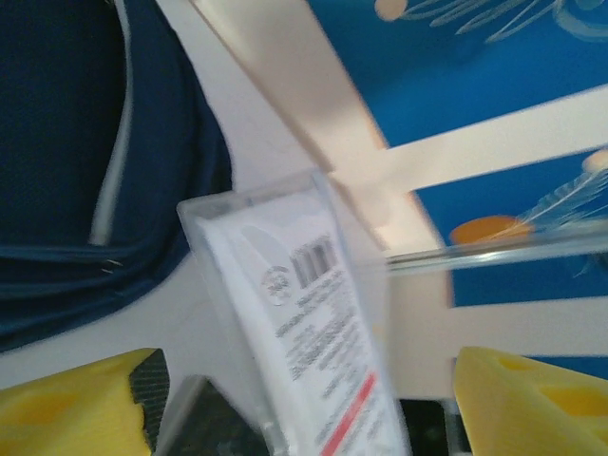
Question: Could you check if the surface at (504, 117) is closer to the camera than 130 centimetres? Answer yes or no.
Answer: yes

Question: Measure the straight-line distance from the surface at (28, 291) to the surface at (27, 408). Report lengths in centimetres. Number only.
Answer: 16.4

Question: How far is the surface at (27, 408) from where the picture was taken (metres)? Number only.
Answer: 0.069

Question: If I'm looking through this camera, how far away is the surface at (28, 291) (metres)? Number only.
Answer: 0.200

